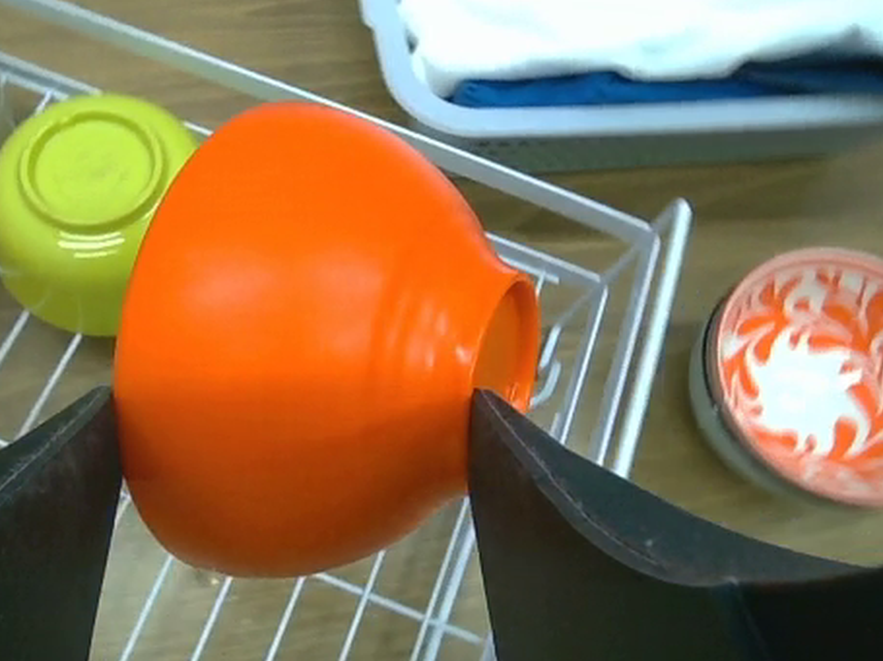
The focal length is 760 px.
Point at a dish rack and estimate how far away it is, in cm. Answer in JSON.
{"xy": [581, 377], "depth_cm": 34.1}
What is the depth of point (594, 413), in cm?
39.3
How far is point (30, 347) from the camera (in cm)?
38.1
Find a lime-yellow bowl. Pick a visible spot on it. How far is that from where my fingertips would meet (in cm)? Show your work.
Where the fingertips would meet: pixel (296, 409), depth ≈ 14.9 cm
Lime-yellow bowl: pixel (80, 177), depth ≈ 31.4 cm
Forward = object depth - fingertip depth = 31.4 - 14.9 = 16.5 cm
Right of the fingertips ≈ -9.7 cm
Down from the fingertips ≈ -7.5 cm
Distance = sqrt(forward^2 + right^2 + down^2) = sqrt(16.5^2 + (-9.7)^2 + (-7.5)^2) = 20.6 cm
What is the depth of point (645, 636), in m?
0.062
